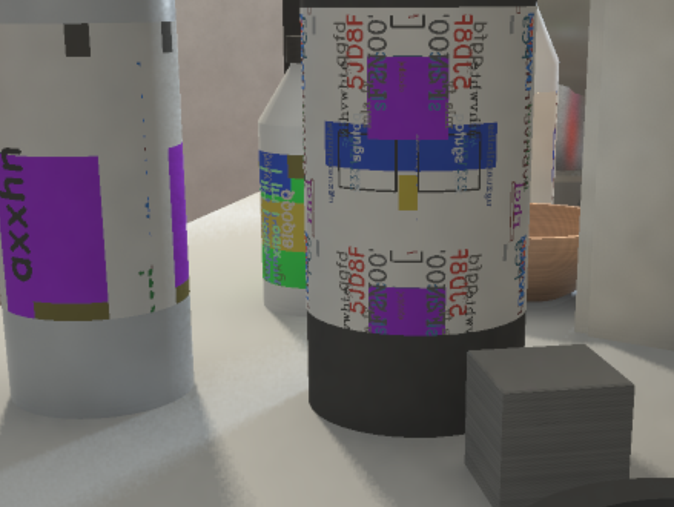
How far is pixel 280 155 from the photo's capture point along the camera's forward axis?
21.98 inches

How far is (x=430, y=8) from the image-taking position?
37.5cm

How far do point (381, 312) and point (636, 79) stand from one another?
0.180 metres

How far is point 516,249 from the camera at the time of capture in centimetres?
41.2

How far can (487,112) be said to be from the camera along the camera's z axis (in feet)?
1.275

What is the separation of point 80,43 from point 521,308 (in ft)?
0.623

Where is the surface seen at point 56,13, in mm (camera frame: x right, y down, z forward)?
(-99, -85, 400)

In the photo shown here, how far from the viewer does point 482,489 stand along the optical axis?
1.184ft

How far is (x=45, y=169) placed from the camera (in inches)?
16.25

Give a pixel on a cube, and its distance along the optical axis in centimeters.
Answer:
(544, 423), 33.8 centimeters

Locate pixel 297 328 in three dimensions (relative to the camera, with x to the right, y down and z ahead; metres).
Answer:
(-0.020, 0.037, 0.552)

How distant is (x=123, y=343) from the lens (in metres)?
0.431

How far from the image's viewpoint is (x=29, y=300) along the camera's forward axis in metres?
0.428
